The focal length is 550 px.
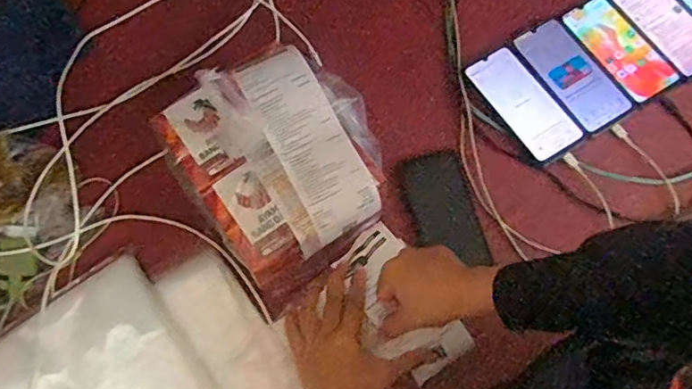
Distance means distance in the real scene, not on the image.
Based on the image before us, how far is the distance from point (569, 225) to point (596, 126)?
145 millimetres

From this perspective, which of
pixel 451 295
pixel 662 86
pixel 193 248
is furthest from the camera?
pixel 662 86

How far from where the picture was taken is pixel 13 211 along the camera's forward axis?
0.675 meters

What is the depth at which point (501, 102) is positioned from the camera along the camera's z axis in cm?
73.9

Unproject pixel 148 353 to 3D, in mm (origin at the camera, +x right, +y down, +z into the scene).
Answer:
(-228, 184, 623)

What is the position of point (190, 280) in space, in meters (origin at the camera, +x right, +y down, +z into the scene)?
(-0.189, 0.105, 0.658)

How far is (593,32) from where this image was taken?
77.3cm

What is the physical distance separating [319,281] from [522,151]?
1.035 ft

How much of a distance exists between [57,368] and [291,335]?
285 mm

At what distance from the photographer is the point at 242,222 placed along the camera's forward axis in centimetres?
58.8

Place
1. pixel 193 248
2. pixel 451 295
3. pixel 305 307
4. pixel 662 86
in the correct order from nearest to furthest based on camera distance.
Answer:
1. pixel 451 295
2. pixel 305 307
3. pixel 193 248
4. pixel 662 86

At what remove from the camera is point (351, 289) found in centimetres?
60.9

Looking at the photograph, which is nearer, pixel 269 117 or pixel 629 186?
pixel 269 117

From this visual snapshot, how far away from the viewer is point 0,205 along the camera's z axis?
0.673m

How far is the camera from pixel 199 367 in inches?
24.33

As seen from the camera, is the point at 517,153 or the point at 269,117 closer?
the point at 269,117

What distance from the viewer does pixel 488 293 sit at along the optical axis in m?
0.503

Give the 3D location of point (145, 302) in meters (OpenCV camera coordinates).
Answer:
(-0.240, 0.129, 0.647)

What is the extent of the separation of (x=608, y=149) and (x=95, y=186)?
66.8 cm

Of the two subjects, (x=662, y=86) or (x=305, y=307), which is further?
(x=662, y=86)

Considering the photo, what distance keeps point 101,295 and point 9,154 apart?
0.756ft

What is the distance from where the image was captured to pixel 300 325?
1.925ft

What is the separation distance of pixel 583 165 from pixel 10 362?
2.412ft
